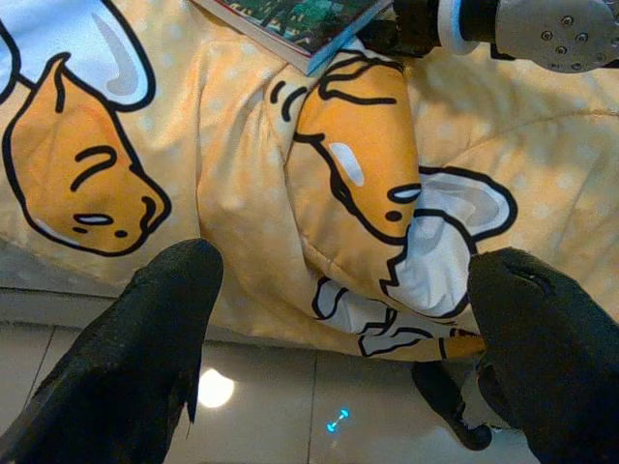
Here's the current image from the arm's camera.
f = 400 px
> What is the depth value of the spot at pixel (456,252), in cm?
29.4 centimetres
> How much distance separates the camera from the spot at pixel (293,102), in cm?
28.4 centimetres
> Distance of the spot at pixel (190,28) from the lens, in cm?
30.4 centimetres
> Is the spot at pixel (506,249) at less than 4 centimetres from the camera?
no
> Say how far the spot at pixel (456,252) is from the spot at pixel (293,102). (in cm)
16.3 centimetres
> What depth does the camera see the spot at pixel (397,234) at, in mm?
266 millimetres
